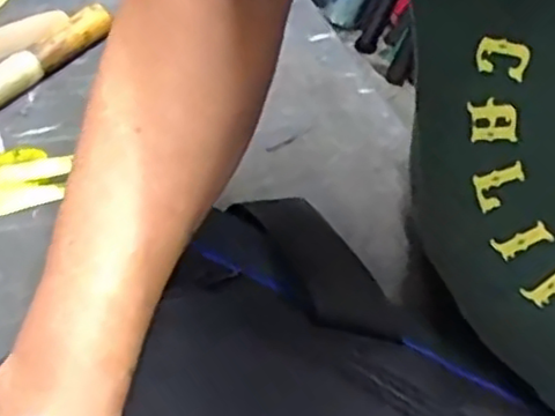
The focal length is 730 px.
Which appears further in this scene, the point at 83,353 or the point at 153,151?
the point at 153,151

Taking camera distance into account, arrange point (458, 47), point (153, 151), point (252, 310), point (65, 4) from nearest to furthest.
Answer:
point (153, 151) → point (458, 47) → point (252, 310) → point (65, 4)

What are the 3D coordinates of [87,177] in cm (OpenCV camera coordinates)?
(-8.4, -1.3, 31.2)

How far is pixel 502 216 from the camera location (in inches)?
12.96

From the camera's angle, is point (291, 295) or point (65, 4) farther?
point (65, 4)

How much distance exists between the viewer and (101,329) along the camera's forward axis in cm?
27.7

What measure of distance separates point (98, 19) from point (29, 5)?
9.5 centimetres

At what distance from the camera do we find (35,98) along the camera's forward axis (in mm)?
548

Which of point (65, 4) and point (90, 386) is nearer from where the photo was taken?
point (90, 386)

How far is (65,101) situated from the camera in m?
0.552

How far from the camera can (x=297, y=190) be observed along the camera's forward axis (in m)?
0.501

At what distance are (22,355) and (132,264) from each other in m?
0.056

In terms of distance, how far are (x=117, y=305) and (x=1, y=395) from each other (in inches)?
2.23

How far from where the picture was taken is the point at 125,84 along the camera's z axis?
0.318 m

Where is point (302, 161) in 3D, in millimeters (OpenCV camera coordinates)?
(16, -33, 519)

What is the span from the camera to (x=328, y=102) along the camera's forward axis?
1.830 feet

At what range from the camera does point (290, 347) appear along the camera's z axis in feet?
1.249

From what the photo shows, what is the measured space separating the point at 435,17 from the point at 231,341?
7.36 inches

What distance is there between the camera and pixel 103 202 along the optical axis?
30.4cm

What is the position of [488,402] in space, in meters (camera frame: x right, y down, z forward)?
(0.099, 0.092, 0.371)

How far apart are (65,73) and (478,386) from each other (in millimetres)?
384

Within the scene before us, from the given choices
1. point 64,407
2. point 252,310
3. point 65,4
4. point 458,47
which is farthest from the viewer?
point 65,4
